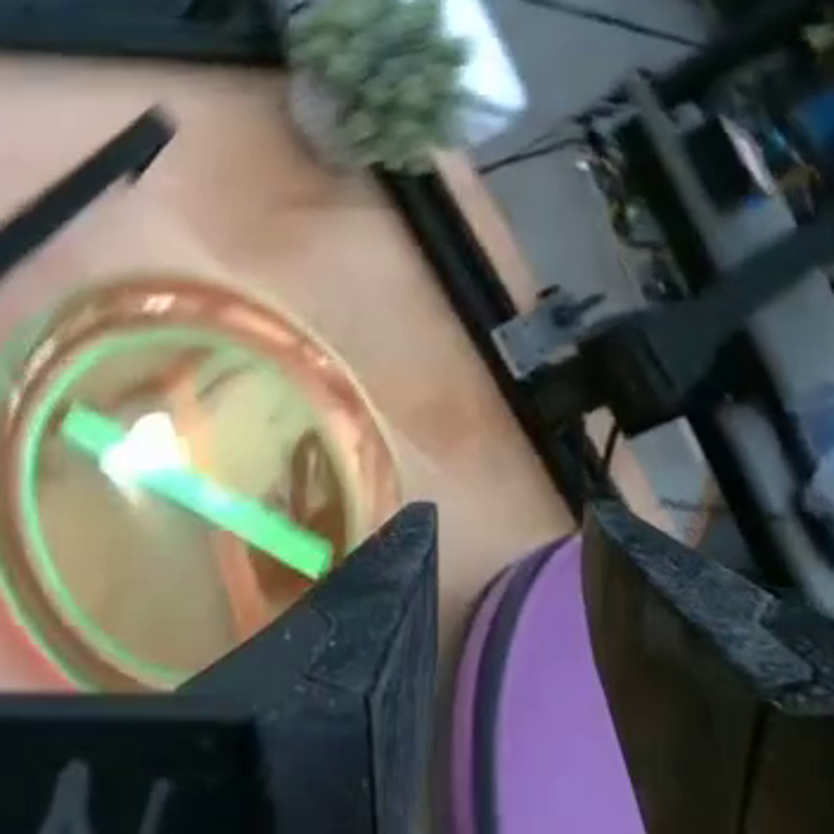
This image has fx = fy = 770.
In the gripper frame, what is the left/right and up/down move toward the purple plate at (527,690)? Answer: Right by 1.8 cm, down by 12.8 cm.
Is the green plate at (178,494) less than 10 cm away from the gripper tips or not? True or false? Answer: False.
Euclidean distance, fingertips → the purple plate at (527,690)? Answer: 18.0 cm.
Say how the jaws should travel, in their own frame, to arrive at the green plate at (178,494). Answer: Left by 9.7 cm, down by 5.3 cm, forward by 12.8 cm.
